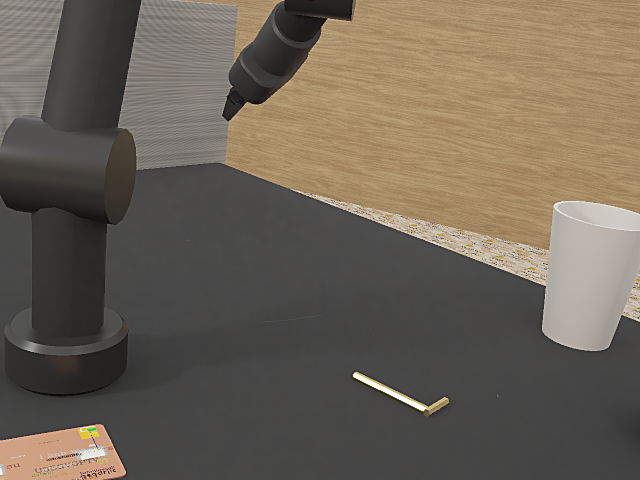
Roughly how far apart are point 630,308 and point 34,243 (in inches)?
124.30

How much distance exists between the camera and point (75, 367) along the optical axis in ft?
1.608

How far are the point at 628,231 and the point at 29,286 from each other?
48.8cm

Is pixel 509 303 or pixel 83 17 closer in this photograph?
pixel 83 17

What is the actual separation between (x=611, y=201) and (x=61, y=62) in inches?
142.14

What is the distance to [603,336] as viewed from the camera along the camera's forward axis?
2.161 feet

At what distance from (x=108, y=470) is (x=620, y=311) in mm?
436

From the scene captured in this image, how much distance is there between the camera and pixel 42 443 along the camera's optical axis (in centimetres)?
44.7

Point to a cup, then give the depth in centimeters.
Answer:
[589, 272], 63.5 centimeters

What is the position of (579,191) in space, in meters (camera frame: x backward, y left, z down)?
(-3.791, -1.253, -0.234)

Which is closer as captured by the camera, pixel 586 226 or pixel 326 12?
pixel 586 226

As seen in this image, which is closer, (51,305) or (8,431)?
(8,431)

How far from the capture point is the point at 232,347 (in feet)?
1.938

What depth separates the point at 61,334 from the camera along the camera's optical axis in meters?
0.498

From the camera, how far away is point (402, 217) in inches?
164.66

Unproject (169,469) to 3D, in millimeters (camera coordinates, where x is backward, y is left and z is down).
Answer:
(-439, 84, 128)

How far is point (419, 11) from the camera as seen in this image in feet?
12.864

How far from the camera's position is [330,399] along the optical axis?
534 millimetres
